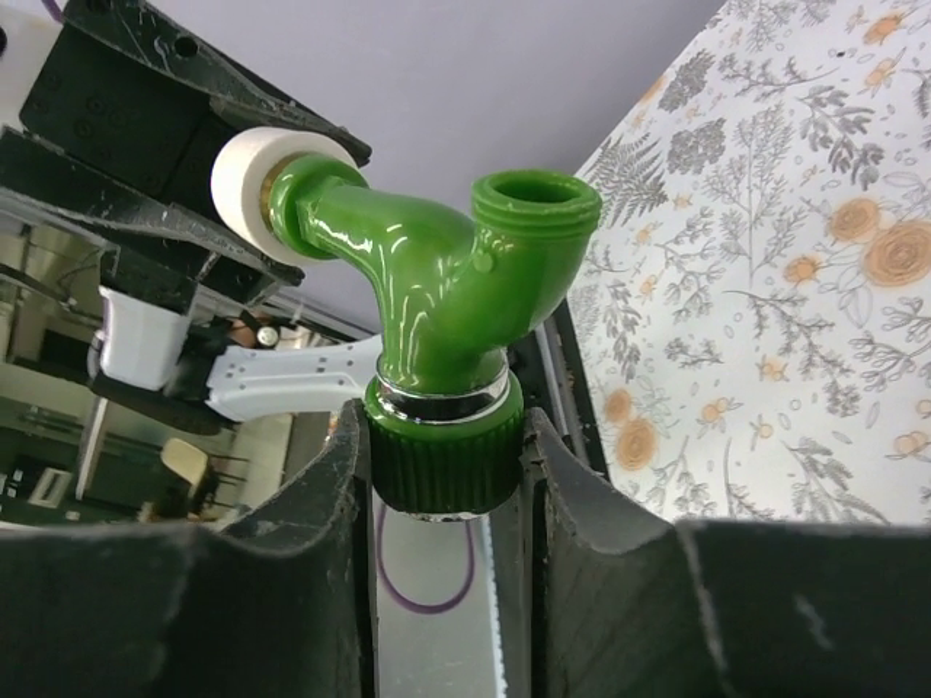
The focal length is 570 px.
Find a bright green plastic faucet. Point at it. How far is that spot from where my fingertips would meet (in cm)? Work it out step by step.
Where the fingertips would meet: at (454, 418), depth ≈ 14.9 cm
Bright green plastic faucet: at (463, 284), depth ≈ 10.2 cm
Forward = object depth − fingertip depth = 10.2 − 14.9 = -4.7 cm
Right of the fingertips ≈ 0.2 cm
Down from the fingertips ≈ -2.9 cm
Straight-line distance = √(forward² + right² + down²) = √((-4.7)² + 0.2² + (-2.9)²) = 5.5 cm
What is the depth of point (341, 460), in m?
0.105
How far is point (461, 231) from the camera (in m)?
0.108
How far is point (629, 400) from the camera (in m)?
0.446
